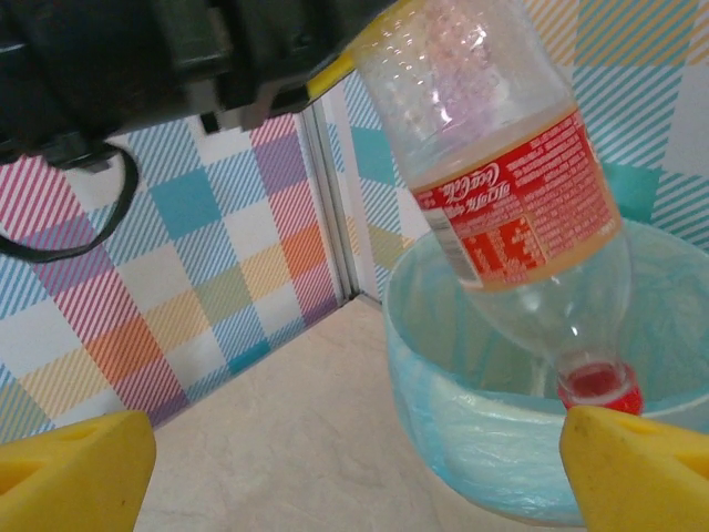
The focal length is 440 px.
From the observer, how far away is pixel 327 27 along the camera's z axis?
10.4 centimetres

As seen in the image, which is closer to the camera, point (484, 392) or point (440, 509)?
point (484, 392)

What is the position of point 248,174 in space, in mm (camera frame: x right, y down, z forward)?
(-164, -152, 710)

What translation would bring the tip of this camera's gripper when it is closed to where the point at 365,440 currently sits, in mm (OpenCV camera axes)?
(20, 204, 509)

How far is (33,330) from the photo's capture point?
22.81 inches

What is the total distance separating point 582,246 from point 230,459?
59.7 centimetres

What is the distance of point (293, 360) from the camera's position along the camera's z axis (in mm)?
760

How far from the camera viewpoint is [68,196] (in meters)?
0.554

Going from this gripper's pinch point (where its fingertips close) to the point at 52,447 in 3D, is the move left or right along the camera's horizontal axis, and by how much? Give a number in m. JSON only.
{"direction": "left", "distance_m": 0.051}

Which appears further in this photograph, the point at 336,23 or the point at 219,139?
the point at 219,139

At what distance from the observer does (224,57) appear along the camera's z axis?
9.5 cm

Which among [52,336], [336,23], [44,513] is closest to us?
[44,513]

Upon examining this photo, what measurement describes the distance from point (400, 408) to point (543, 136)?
262mm

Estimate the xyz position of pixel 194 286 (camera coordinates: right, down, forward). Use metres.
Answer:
(-0.254, 0.031, 0.714)

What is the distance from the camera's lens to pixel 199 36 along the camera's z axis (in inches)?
3.66

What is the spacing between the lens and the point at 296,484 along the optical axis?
1.849ft

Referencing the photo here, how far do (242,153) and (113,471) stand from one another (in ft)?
2.170

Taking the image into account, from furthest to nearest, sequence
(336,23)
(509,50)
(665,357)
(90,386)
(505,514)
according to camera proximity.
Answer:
(90,386)
(665,357)
(505,514)
(509,50)
(336,23)

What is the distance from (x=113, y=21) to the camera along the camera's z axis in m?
0.104

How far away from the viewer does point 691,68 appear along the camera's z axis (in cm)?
33.8

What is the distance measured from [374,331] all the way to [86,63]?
0.708 metres

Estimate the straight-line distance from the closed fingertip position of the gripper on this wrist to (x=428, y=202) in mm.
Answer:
86

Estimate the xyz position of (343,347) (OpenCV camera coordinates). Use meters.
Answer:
(-0.009, 0.140, 0.766)

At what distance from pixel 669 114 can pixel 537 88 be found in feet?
1.052

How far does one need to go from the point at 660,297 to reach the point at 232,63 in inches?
16.20

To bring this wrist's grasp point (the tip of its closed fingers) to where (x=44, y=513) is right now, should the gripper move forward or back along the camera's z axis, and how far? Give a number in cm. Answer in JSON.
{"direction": "back", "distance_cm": 3.0}

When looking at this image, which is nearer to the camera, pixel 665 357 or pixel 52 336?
pixel 665 357
